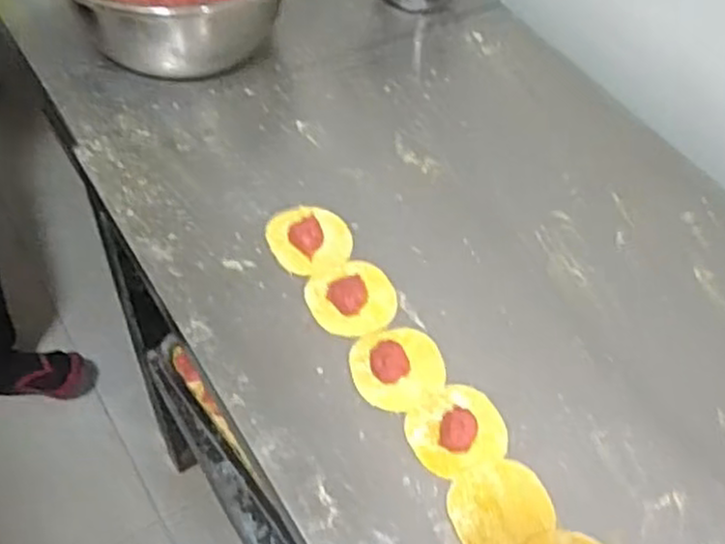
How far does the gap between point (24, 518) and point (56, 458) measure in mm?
110

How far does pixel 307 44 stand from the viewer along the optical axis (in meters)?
0.953

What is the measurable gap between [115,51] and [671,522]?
73.6 centimetres

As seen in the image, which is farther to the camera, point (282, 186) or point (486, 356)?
point (282, 186)

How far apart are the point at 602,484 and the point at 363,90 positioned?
1.671 feet

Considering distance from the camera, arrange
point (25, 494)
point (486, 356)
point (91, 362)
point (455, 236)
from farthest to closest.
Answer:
1. point (91, 362)
2. point (25, 494)
3. point (455, 236)
4. point (486, 356)

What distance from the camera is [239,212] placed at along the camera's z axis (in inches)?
29.43

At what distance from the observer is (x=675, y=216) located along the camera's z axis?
0.808 m

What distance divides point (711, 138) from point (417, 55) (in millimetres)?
418

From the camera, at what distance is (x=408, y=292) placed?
2.353 feet

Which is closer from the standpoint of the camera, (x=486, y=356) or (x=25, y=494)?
(x=486, y=356)

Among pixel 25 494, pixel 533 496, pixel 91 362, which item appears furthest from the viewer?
pixel 91 362

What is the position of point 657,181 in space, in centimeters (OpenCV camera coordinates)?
(33.1, -10.2, 83.2)

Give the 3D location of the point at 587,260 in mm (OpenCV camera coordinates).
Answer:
(230, -12, 761)

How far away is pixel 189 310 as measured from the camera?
670 millimetres

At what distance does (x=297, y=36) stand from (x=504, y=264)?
437 mm

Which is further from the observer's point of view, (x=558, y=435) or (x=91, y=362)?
(x=91, y=362)

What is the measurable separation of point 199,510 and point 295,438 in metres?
0.790

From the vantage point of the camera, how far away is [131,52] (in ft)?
2.749

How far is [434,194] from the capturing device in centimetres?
79.2

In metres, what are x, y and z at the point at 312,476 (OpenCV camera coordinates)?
(-0.040, 0.164, 0.593)

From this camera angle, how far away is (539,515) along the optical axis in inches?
23.22

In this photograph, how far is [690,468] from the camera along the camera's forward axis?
61.7 cm
